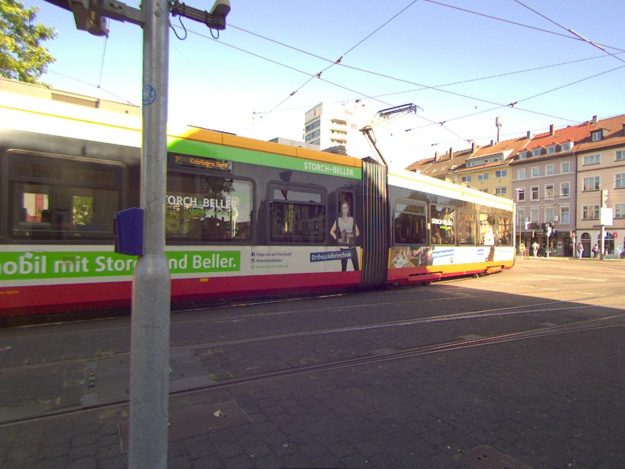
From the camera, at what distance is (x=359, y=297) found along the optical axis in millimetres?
8976

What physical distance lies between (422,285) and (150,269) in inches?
305

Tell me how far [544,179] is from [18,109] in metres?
65.8

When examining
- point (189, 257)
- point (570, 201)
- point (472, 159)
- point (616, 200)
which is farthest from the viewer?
point (472, 159)

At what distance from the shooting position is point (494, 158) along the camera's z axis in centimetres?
6584

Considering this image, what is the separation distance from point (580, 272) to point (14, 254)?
1897 centimetres

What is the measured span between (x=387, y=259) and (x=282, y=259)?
10.8 ft

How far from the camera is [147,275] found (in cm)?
643

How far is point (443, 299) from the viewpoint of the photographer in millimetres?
8620

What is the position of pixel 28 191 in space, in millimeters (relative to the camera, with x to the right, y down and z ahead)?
(-4003, -581, 5503)

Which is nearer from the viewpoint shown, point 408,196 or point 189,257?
point 189,257

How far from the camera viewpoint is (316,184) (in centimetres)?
853

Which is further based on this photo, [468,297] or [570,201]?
[570,201]

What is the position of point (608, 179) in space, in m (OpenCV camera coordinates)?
(39.42, -7.04, 50.50)

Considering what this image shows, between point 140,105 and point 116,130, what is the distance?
5325mm

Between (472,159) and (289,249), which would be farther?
(472,159)

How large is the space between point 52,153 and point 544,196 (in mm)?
65282

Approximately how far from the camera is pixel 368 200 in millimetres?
9454

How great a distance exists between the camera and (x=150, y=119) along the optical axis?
1711 mm

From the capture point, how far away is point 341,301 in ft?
27.6

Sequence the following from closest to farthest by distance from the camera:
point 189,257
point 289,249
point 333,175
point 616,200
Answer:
point 189,257 < point 289,249 < point 333,175 < point 616,200

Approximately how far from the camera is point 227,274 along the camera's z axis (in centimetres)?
728

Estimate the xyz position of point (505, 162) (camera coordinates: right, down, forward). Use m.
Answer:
(31.84, -11.50, 62.91)
